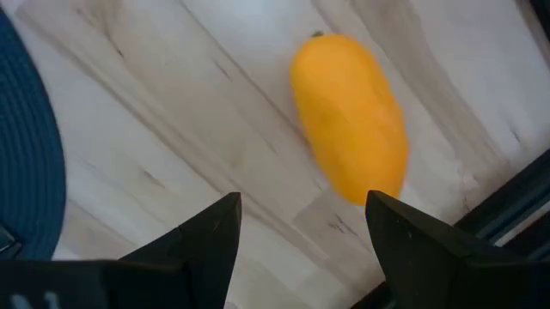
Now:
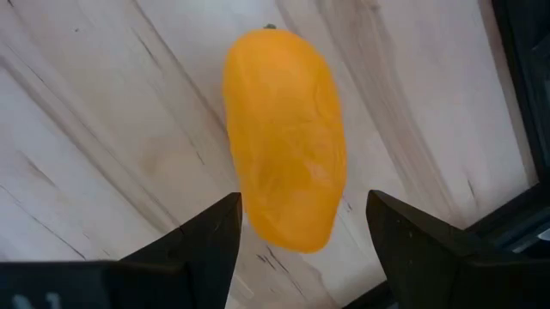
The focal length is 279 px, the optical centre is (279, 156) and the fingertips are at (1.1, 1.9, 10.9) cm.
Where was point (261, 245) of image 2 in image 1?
[332, 214]
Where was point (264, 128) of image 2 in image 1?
[333, 121]
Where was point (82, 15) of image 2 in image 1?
[169, 51]
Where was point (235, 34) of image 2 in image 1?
[289, 43]
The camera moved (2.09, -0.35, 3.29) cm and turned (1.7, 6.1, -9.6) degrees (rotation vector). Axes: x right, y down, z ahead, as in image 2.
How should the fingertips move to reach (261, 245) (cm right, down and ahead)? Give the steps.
In image 1: (332, 214)
Lens distortion: small
With the camera's turn undone = (332, 214) rotated by (-1.7, -6.1, 9.6) degrees = (291, 227)
Shift in x = 291 - 261 = 30 px
Pixels from centre = 291 - 279 = 12 px
Depth = (focal length * move right - pixels from centre * move ahead) / shift = (279 * 2.09 - 12 * 3.29) / 30 = (583.11 - 39.48) / 30 = 543.63 / 30 = 18.1 cm
Right of the camera = (x - centre x) * depth / focal length = (261 - 279) * 18.1 / 279 = -1.2 cm
Down from the camera = (y - centre y) * depth / focal length = (245 - 156) * 18.1 / 279 = 5.8 cm
Offset = (right, down, depth) - fingertips = (-1.2, 5.8, 18.1) - (1.1, 1.9, 10.9) = (-2.3, 3.9, 7.2) cm
If I closed now, would that point be between the fingertips? no
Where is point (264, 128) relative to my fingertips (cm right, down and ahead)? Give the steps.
In image 1: (333, 121)
Lens distortion: small
With the camera's turn undone = (333, 121) rotated by (-1.7, -6.1, 9.6) degrees = (307, 137)
Shift in x = 307 - 264 = 43 px
Pixels from centre = 307 - 279 = 28 px
Depth = (focal length * move right - pixels from centre * move ahead) / shift = (279 * 2.09 - 28 * 3.29) / 43 = (583.11 - 92.12) / 43 = 490.99 / 43 = 11.4 cm
Right of the camera = (x - centre x) * depth / focal length = (264 - 279) * 11.4 / 279 = -0.6 cm
Down from the camera = (y - centre y) * depth / focal length = (128 - 156) * 11.4 / 279 = -1.1 cm
Offset = (right, down, depth) - fingertips = (-0.6, -1.1, 11.4) - (1.1, 1.9, 10.9) = (-1.7, -3.0, 0.5) cm
If I closed now, would that point be between the fingertips? no
